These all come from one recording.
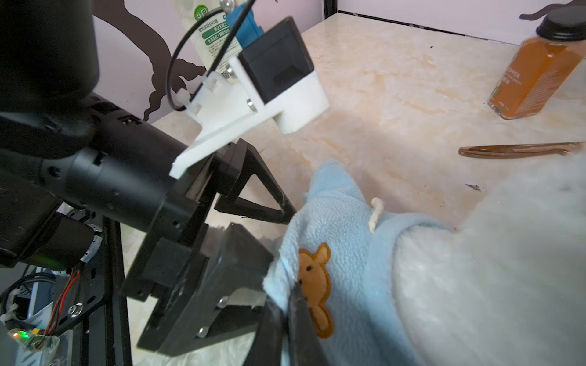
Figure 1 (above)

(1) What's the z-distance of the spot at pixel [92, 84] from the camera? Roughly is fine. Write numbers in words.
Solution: Ten centimetres.
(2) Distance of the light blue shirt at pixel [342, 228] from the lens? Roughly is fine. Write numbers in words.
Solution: Twelve centimetres.
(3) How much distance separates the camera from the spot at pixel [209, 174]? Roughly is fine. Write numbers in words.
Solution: Thirteen centimetres.
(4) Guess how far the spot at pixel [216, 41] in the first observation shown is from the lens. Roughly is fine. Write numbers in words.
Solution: Forty-one centimetres.
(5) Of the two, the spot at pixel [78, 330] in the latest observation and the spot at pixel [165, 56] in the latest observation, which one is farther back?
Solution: The spot at pixel [165, 56] in the latest observation.
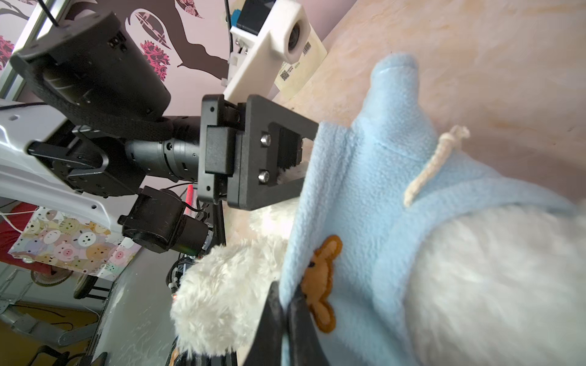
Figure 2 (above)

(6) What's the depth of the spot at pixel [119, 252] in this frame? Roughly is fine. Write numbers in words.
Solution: Sixty-seven centimetres.
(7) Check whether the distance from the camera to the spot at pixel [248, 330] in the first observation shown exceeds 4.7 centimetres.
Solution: Yes.
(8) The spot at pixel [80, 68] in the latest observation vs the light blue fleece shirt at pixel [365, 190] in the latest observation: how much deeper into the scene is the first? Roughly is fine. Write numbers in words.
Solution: Three centimetres.
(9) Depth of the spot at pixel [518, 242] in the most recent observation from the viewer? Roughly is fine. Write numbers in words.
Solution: Six centimetres.
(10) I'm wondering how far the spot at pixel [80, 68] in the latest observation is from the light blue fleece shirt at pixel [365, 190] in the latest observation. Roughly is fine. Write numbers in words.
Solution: Seventeen centimetres.
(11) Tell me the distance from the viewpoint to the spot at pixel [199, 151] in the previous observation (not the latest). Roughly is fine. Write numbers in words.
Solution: Eleven centimetres.
